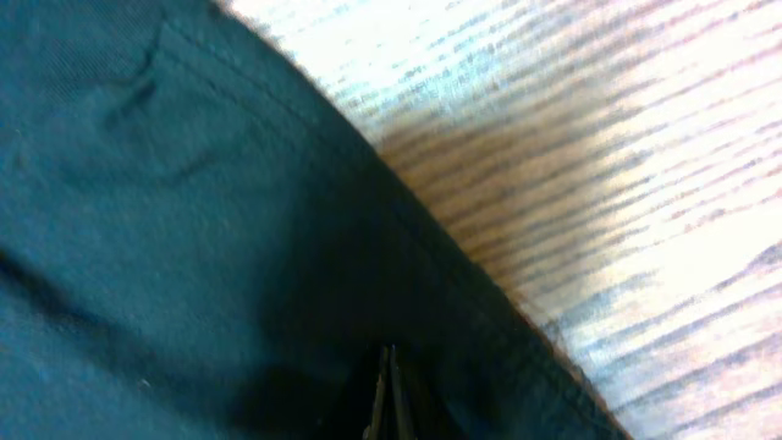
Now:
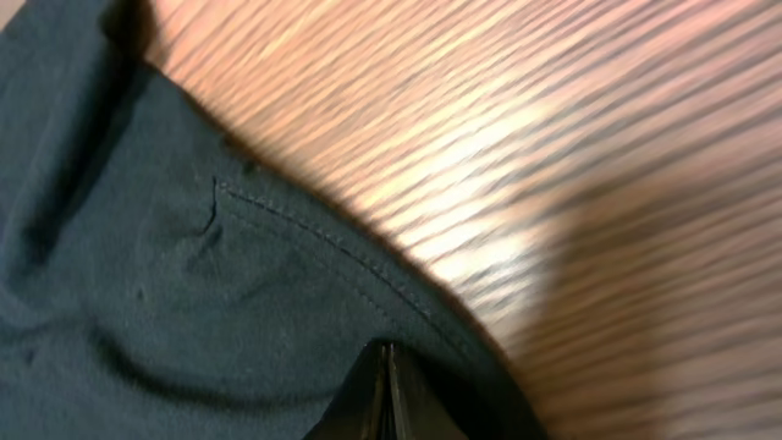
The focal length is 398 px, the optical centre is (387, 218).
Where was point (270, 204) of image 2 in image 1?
moved
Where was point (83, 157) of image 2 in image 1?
out of view
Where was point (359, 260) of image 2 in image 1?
moved
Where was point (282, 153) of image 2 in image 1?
out of view
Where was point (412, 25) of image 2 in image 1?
out of view
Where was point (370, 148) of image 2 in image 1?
out of view
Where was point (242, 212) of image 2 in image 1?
moved
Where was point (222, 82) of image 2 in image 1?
out of view
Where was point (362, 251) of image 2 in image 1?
moved
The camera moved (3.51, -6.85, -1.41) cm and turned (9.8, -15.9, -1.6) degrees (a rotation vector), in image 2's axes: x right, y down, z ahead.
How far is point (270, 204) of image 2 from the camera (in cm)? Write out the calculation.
Match in image 1: it moved, so can't triangulate
Depth ≈ 10.5 cm
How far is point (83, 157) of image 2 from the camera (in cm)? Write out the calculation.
Match in image 1: out of view, so can't triangulate
Depth ≈ 13.5 cm
